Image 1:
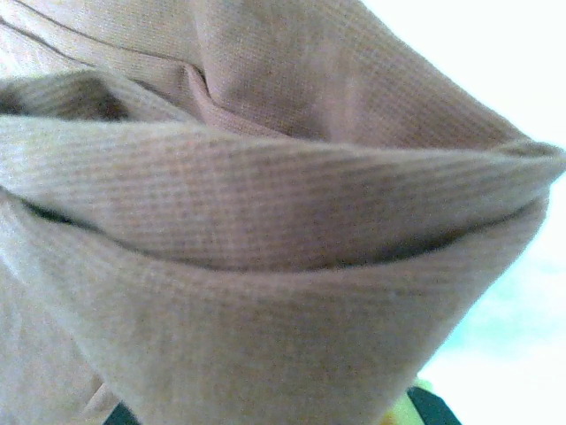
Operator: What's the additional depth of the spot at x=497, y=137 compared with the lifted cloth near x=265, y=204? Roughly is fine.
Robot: 0.02 m
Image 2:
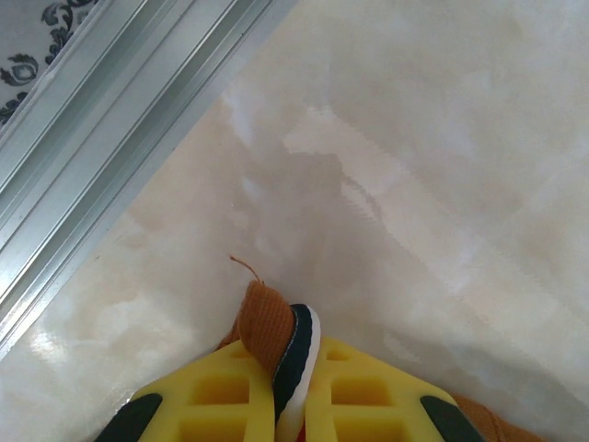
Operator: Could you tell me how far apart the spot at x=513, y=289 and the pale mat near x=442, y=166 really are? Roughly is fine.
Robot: 0.04 m
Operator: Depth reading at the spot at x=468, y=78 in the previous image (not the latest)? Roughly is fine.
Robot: 0.09 m
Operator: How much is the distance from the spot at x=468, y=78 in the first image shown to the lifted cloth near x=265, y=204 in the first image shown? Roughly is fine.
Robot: 0.07 m
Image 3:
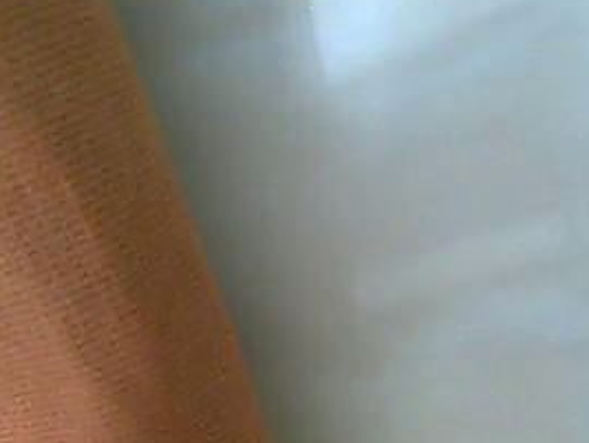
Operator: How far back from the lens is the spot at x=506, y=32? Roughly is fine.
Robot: 0.08 m
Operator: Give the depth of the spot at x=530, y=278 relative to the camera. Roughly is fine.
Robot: 0.08 m
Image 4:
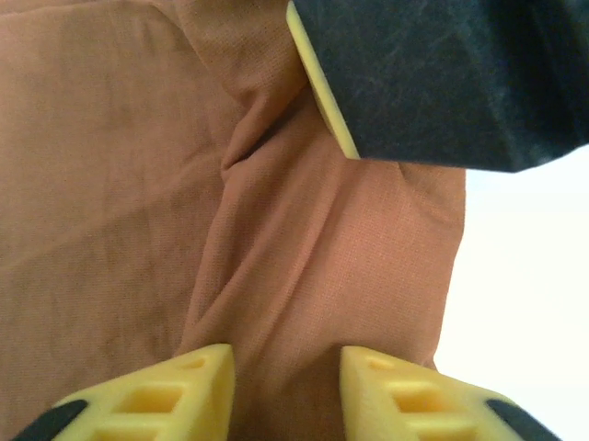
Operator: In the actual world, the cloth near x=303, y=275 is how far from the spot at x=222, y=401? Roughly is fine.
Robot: 0.05 m
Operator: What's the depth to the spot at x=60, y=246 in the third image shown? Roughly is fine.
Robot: 0.09 m
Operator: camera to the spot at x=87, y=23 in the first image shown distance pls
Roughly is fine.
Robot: 0.13 m
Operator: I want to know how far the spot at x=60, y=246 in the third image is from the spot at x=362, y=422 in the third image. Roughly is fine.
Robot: 0.04 m
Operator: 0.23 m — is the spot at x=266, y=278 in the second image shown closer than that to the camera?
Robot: yep
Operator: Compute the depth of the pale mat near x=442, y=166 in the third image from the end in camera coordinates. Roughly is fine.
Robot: 0.10 m
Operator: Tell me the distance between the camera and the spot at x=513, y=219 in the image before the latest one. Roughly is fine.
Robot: 0.08 m
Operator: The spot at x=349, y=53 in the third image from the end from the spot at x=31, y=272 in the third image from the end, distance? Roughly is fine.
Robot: 0.11 m
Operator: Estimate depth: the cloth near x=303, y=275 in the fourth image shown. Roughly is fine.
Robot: 0.10 m
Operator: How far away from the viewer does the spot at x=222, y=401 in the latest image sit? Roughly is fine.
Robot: 0.06 m
